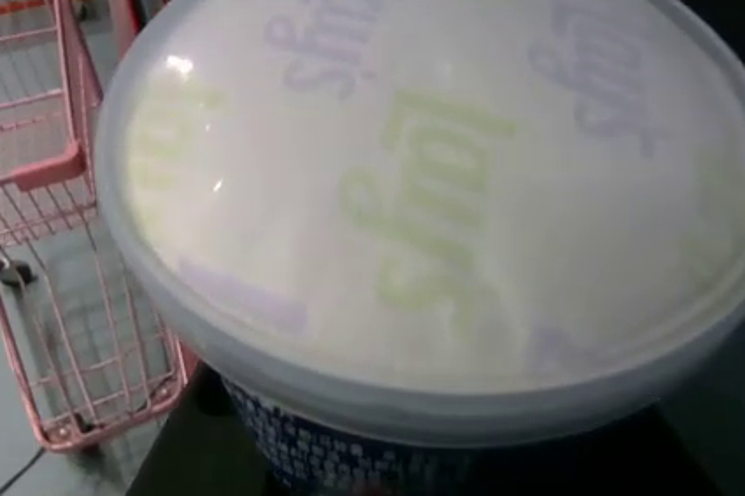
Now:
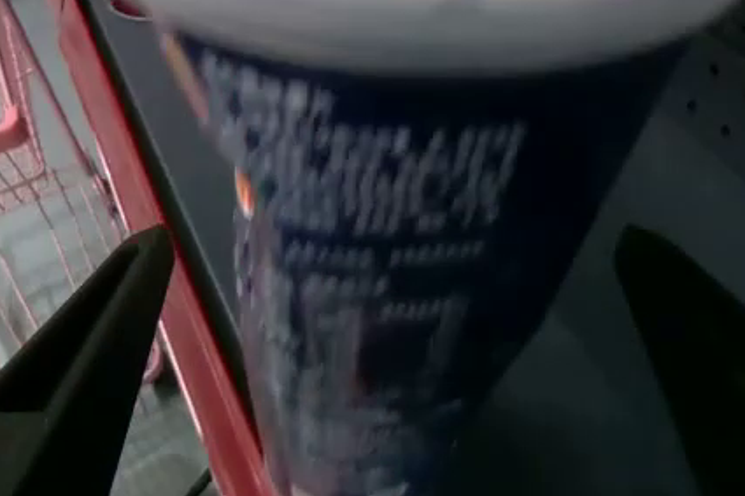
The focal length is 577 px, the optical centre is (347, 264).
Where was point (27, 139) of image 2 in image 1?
[83, 171]
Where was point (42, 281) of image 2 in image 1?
[80, 300]
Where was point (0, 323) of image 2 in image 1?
[35, 336]
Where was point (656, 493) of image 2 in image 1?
out of view
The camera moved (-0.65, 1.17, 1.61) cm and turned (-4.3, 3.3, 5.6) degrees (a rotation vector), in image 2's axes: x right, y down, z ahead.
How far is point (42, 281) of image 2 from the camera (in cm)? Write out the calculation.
In image 1: (80, 300)
Lens distortion: small
Corrected for the turn = (80, 300) rotated by (4.3, -3.3, -5.6) degrees = (42, 285)
Parallax in y = 285 - 281 = 4 px, too small to triangulate
Depth ≈ 127.4 cm
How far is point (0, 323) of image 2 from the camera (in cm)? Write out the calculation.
In image 1: (35, 336)
Lens distortion: small
Corrected for the turn = (35, 336) rotated by (4.3, -3.3, -5.6) degrees = (0, 326)
Parallax in y = 326 - 323 = 3 px, too small to triangulate
Depth ≈ 120.4 cm
